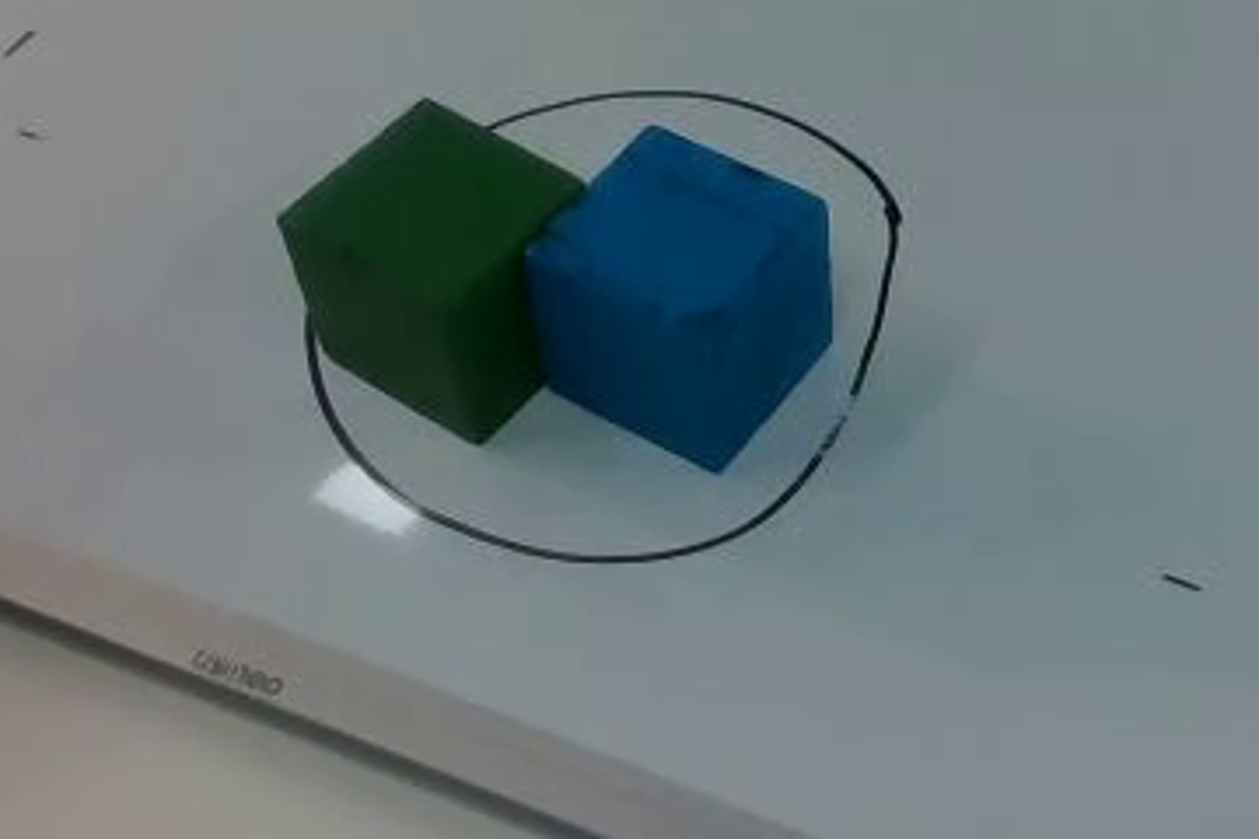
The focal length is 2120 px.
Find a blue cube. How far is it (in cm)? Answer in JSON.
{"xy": [676, 288], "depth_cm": 45.5}
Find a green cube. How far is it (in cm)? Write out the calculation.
Position in the image: (407, 246)
Endpoints: (366, 379), (498, 141)
Size in pixels = √((498 - 366)² + (379 - 141)²) = 272 px
Physical size ≈ 6.4 cm
Depth = focal length · physical size / size in pixels = 2120 · 6.4 / 272 = 49.9 cm
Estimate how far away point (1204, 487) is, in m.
0.482
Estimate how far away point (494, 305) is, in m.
0.469
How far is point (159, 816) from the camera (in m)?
0.437
